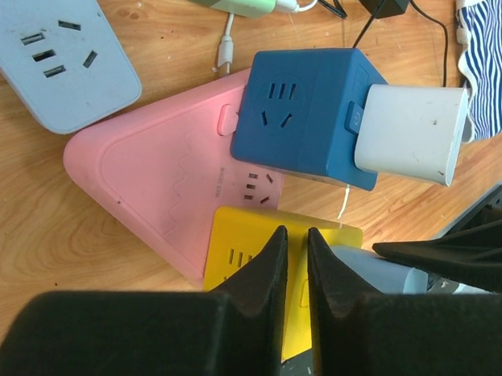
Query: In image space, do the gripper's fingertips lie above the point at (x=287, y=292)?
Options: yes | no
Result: yes
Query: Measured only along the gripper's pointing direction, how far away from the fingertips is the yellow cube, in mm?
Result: 13mm
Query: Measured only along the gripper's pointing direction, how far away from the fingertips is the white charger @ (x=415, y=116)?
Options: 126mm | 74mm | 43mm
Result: 43mm
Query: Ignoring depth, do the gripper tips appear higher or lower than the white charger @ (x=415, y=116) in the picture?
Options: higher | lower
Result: lower
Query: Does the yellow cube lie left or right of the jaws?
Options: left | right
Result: left
